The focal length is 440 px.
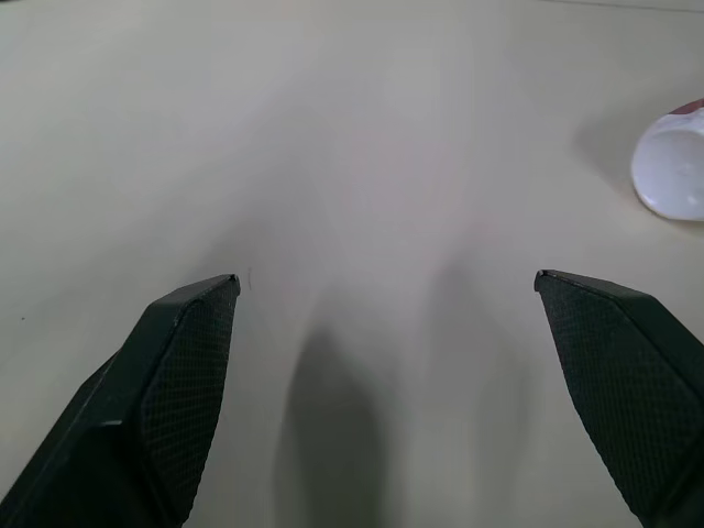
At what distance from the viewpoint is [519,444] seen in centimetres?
10.6

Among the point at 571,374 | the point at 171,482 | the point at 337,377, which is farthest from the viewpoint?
the point at 337,377

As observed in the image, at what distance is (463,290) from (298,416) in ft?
0.202

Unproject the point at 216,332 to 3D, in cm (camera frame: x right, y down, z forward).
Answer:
(-2.5, 1.3, 8.3)

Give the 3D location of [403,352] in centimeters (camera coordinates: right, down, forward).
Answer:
(1.5, 2.5, 12.4)

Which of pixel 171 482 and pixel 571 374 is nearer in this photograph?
pixel 171 482

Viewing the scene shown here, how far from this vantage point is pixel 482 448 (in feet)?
0.350

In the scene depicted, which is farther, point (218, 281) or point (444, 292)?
point (444, 292)

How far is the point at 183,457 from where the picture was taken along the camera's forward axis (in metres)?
0.065

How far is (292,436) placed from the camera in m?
0.110

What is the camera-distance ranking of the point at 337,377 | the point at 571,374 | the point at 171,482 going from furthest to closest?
the point at 337,377
the point at 571,374
the point at 171,482

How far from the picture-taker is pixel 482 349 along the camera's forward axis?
12.2cm

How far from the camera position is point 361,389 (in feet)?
0.387

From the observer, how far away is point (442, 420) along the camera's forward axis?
11.1 centimetres

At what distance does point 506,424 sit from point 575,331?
3.8cm

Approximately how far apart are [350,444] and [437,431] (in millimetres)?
22

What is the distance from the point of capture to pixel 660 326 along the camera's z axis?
0.218ft

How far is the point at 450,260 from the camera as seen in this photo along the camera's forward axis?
0.471 ft

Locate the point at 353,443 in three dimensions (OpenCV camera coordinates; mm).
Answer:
(1, 46, 109)

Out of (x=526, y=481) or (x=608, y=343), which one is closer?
(x=608, y=343)

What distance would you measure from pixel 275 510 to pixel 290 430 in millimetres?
18

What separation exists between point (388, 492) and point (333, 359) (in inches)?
1.45

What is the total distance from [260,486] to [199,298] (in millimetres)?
53
